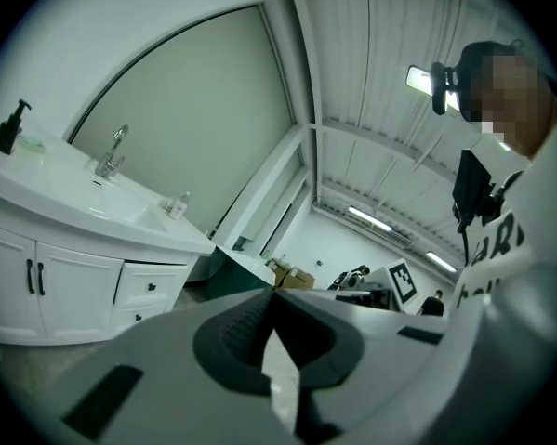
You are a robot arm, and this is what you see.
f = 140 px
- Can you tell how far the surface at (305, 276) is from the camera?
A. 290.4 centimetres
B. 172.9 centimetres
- A
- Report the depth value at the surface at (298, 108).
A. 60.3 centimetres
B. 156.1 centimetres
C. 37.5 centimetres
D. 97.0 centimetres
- B
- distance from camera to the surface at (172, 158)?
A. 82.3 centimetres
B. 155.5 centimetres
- A
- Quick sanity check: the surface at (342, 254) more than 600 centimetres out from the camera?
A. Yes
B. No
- B
